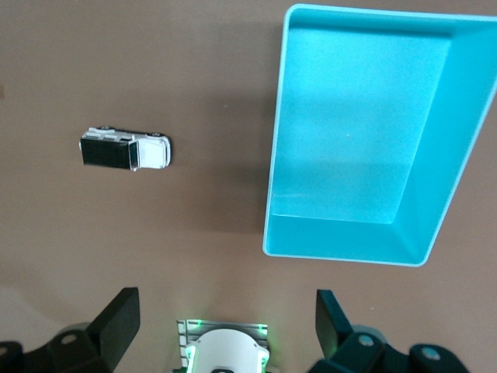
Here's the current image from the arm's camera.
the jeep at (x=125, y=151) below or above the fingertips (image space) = above
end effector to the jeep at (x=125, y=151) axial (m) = 0.29
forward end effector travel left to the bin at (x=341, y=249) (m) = 0.28
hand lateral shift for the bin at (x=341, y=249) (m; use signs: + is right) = +0.15
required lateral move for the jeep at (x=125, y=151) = left
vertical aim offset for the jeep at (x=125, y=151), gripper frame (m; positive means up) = +0.08
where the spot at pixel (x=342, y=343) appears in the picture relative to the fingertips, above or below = below
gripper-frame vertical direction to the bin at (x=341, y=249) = down
